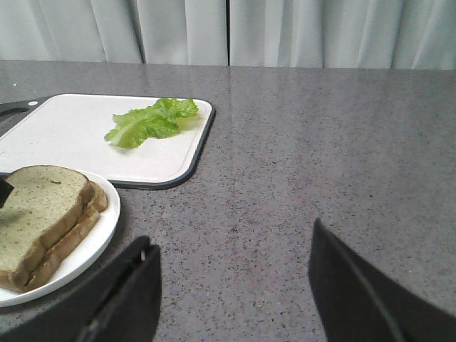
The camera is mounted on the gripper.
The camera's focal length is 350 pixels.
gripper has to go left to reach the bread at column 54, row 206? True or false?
true
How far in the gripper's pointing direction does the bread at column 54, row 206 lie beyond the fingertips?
Approximately 21.7 centimeters.
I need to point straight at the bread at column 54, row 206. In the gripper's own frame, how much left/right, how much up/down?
Left: 17.6 centimeters / down: 9.4 centimeters.
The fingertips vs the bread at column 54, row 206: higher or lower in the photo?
Lower.
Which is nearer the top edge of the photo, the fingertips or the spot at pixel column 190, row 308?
The fingertips.
